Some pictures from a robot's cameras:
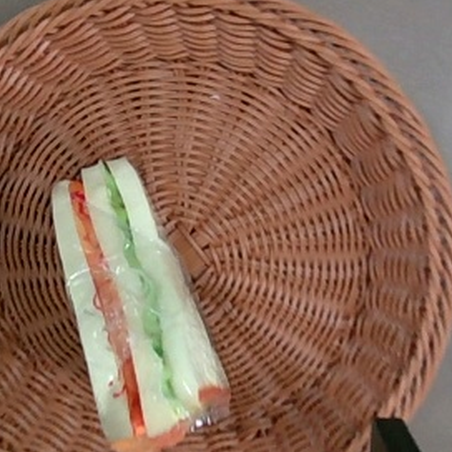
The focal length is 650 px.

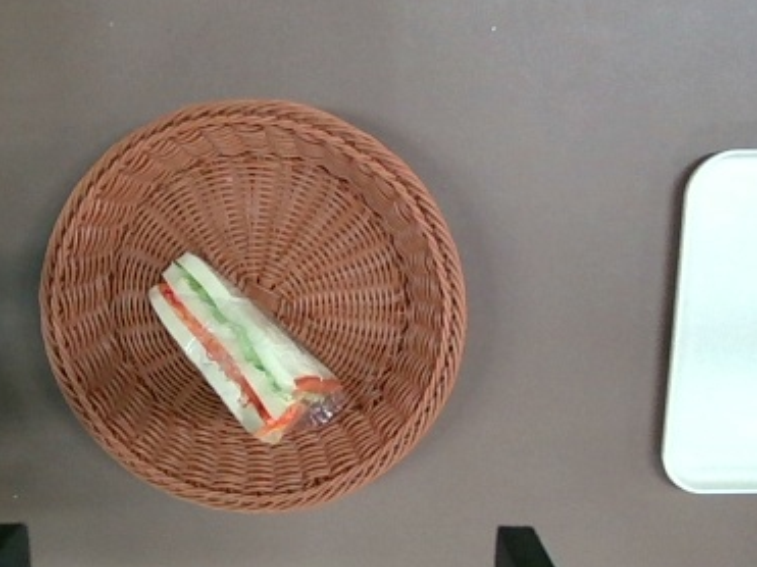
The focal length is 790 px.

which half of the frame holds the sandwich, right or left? left
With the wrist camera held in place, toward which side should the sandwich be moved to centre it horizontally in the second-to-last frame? right
